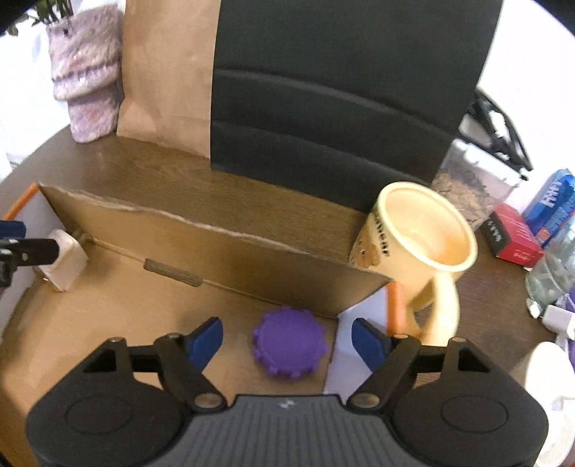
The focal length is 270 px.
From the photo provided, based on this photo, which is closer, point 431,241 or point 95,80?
point 431,241

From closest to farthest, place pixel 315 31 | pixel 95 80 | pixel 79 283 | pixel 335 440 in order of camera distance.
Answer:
1. pixel 335 440
2. pixel 315 31
3. pixel 79 283
4. pixel 95 80

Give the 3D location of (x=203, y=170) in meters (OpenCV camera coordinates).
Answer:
(-0.108, -0.113, 0.311)

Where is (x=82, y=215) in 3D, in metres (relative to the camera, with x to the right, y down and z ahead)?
(-0.188, -0.040, 0.187)

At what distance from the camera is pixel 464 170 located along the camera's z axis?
0.755 ft

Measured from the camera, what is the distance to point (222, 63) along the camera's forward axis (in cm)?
21.2

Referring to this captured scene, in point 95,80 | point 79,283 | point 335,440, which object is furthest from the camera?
point 95,80

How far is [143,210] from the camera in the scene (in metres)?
0.17

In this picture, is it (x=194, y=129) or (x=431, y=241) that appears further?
(x=194, y=129)

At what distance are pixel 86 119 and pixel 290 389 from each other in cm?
48.4

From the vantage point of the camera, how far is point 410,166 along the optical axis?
0.24 m

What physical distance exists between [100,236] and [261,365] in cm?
19.0

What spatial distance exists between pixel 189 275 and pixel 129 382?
0.541 feet

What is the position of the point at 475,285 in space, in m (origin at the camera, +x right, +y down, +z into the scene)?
(0.220, 0.030, 0.260)

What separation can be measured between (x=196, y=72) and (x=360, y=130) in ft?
0.68

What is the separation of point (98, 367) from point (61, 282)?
0.18 meters

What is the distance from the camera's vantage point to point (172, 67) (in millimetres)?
250

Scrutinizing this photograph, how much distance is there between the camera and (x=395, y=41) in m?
0.16

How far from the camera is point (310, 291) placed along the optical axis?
189 mm

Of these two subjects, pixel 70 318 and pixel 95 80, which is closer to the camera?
pixel 70 318

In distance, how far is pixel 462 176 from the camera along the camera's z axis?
23.8 centimetres

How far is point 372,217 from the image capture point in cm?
20.3

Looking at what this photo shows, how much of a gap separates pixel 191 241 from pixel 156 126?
25.0 centimetres
